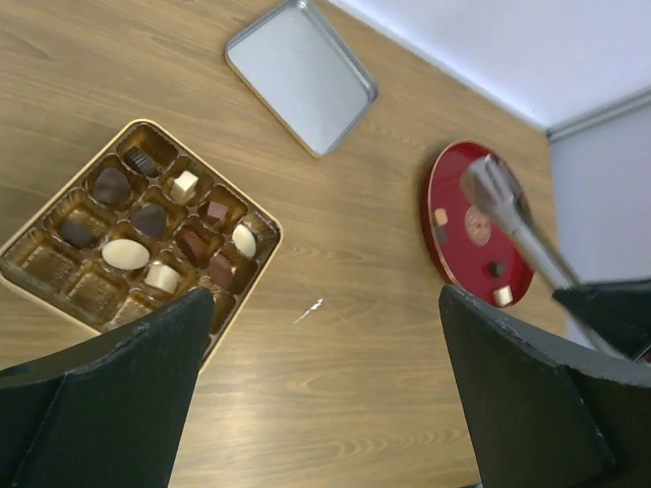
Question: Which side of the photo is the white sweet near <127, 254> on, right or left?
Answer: left

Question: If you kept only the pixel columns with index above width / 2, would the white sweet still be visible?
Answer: no

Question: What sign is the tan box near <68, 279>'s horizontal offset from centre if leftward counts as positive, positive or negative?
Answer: positive

